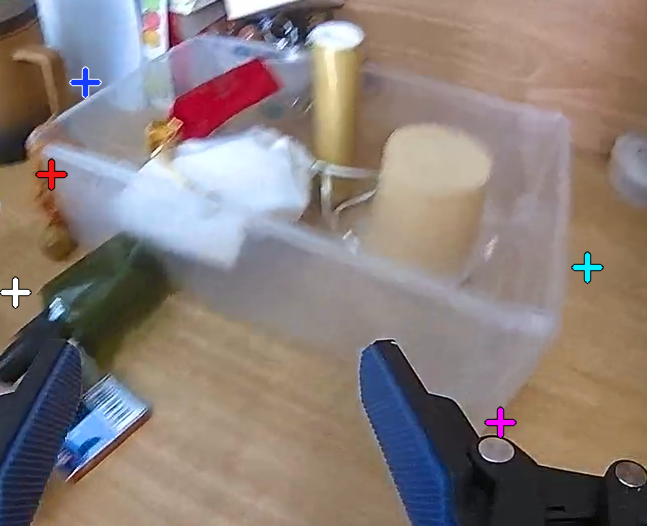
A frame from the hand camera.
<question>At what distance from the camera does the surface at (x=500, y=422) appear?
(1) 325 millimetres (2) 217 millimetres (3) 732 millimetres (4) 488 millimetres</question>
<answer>(2)</answer>
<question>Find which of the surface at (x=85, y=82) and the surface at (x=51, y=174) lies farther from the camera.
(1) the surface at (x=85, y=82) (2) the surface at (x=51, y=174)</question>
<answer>(1)</answer>
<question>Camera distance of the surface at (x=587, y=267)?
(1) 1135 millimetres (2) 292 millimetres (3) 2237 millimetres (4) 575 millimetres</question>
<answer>(2)</answer>
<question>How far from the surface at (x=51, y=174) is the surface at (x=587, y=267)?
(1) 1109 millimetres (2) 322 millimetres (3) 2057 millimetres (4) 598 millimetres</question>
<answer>(2)</answer>
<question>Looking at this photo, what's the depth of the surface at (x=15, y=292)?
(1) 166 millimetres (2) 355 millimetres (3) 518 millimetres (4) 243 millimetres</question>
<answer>(4)</answer>
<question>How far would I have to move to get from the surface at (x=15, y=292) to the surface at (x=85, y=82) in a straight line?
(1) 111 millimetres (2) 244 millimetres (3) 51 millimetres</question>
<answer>(2)</answer>
